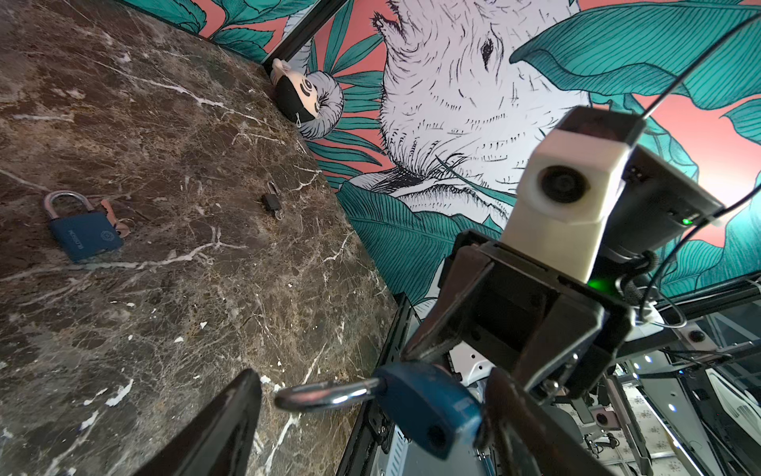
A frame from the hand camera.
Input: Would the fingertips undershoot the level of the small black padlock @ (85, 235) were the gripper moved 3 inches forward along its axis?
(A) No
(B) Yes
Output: B
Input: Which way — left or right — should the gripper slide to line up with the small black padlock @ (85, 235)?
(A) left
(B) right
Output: A
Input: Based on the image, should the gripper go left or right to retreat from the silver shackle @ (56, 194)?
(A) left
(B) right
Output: B
